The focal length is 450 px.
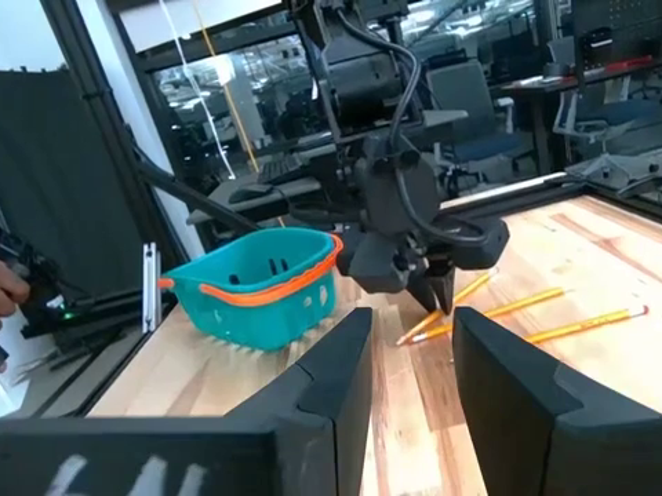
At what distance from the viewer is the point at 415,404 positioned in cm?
37.0

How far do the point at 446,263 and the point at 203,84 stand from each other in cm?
334.1

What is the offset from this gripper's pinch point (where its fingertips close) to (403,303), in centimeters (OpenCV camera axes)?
(7.0, 5.0, 44.1)

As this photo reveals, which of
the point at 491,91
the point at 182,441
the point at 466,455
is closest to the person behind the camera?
the point at 182,441

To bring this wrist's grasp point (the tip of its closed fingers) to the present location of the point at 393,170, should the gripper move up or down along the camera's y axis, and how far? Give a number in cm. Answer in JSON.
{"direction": "up", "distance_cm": 8.7}

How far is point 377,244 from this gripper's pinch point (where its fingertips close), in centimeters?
32.6

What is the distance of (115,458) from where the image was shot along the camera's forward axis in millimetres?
36

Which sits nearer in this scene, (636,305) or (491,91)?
(636,305)

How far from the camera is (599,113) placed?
10.561 ft

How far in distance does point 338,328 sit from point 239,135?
3.585m

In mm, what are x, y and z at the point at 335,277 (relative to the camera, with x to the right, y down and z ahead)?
(9, 44, 676)

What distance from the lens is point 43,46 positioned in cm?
289.3

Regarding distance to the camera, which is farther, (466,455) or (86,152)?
(86,152)

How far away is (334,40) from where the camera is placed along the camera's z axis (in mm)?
444

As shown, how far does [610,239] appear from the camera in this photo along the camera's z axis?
545mm

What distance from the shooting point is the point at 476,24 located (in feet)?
10.904

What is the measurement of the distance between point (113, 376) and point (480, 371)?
61.3 centimetres

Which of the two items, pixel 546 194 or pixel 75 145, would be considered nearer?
pixel 546 194

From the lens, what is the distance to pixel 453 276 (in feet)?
1.655

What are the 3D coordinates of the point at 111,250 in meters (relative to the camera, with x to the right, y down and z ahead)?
(-1.298, 0.012, 2.780)

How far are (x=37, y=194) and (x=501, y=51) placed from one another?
329.4 centimetres

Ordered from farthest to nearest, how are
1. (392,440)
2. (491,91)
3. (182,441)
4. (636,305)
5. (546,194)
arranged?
(491,91) → (546,194) → (636,305) → (392,440) → (182,441)

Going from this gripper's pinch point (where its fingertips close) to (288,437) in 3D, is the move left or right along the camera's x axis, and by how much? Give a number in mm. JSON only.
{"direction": "left", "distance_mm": 24}

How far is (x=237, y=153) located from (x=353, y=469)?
360.6 centimetres

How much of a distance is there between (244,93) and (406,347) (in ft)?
10.870

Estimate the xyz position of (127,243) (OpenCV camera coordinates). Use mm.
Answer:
(-1216, -30, 2812)

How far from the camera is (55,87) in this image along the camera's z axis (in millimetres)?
2720
